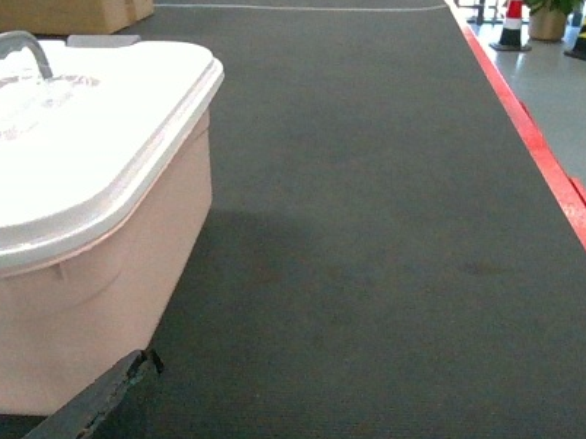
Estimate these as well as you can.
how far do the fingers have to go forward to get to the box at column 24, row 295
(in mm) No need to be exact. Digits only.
148
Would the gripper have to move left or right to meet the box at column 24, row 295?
left
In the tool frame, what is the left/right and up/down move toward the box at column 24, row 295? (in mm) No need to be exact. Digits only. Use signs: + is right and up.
(-162, -95)
